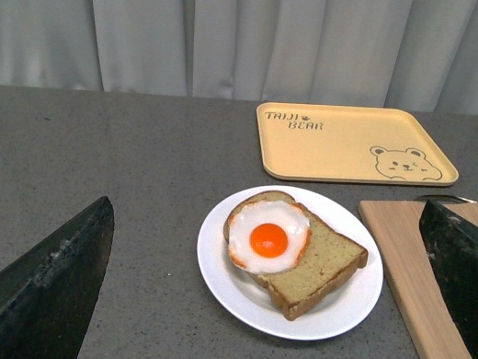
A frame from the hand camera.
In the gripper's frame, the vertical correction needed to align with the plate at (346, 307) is 25 centimeters down.
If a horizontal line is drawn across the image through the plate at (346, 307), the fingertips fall above it.
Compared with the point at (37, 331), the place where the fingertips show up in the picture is higher.
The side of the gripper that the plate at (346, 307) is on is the right.
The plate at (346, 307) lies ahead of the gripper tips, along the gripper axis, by 15 centimeters.
